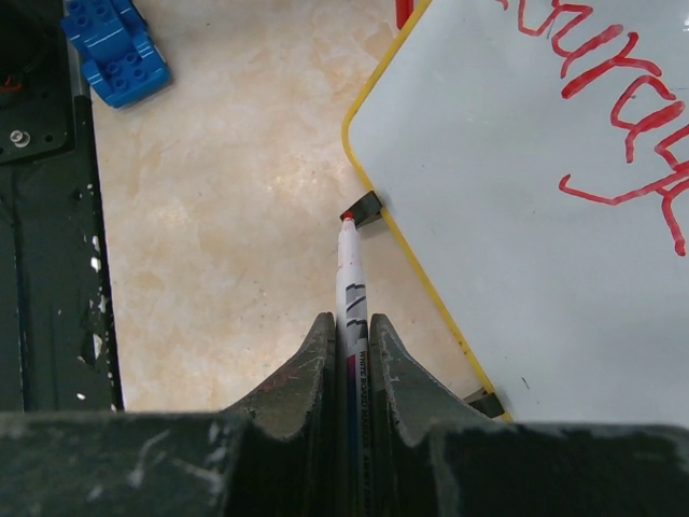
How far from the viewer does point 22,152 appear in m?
0.379

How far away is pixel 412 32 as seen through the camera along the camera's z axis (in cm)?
25.9

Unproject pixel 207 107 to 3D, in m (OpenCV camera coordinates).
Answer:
(-0.109, -0.121, 0.377)

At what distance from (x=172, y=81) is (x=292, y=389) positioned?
1.212 ft

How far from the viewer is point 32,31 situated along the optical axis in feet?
1.234

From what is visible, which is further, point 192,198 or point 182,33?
point 182,33

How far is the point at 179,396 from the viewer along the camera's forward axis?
32.7 centimetres

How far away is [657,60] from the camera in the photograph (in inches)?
6.86

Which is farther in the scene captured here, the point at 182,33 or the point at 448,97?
the point at 182,33

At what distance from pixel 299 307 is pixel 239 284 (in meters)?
0.048

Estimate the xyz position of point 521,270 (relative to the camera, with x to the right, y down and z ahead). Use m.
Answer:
(0.091, 0.006, 0.235)

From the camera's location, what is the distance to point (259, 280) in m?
0.338

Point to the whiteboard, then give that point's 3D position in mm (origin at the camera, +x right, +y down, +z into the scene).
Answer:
[560, 357], at (108, 49, 226)

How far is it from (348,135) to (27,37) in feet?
0.879

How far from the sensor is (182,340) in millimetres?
336

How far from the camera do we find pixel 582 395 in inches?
8.73

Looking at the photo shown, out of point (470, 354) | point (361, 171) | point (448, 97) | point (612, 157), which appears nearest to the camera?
point (612, 157)

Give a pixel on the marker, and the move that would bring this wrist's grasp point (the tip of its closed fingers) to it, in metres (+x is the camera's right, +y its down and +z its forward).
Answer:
(349, 264), offset (-0.003, -0.020, 0.010)

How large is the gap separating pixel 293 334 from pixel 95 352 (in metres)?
0.144
